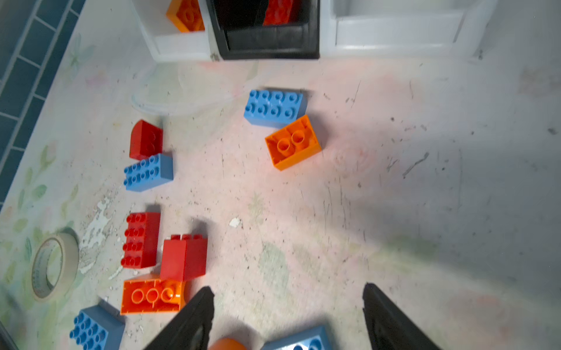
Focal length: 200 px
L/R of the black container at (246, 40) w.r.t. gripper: left
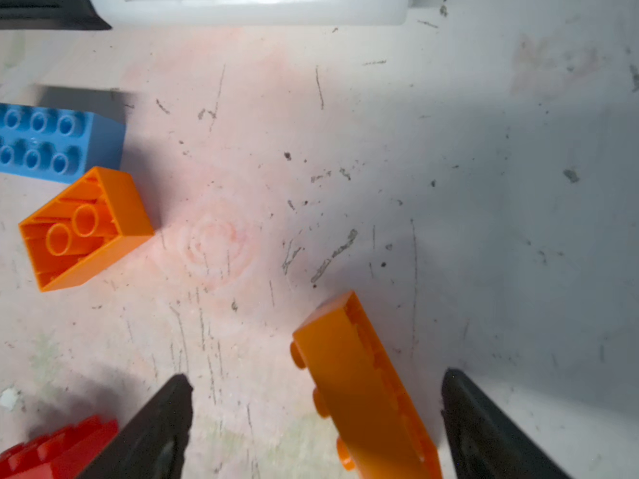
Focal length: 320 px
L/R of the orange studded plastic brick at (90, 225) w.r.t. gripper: left
